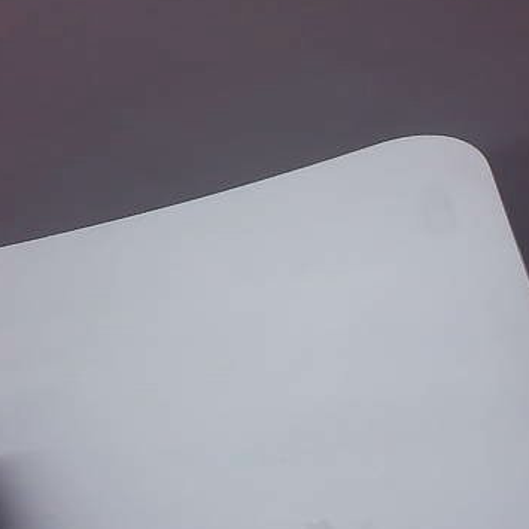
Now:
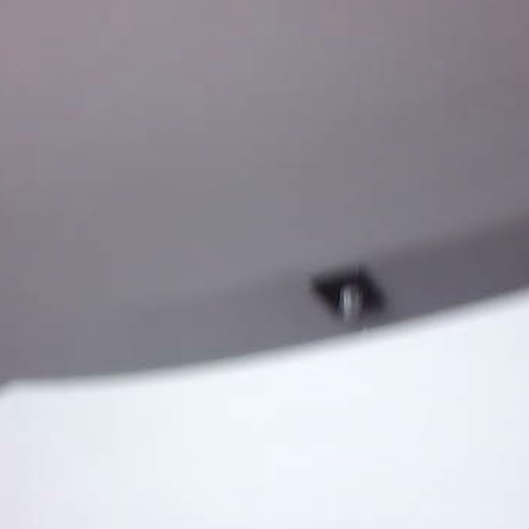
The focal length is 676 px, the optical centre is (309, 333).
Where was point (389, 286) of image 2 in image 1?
hidden
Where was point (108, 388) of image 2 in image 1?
out of view
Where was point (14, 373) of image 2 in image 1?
out of view
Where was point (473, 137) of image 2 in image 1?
[196, 128]
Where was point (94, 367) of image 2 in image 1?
out of view
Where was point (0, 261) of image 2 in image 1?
out of view
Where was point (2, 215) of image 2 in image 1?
out of view
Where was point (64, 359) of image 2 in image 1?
out of view
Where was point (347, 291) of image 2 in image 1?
hidden
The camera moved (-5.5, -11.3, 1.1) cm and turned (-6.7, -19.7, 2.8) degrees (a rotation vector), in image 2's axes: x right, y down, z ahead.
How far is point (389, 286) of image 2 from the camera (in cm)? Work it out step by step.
Same point in image 1: hidden, so can't triangulate
Estimated depth ≈ 96.5 cm
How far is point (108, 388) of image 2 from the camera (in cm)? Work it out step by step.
Same point in image 1: out of view, so can't triangulate
Estimated depth ≈ 58.5 cm
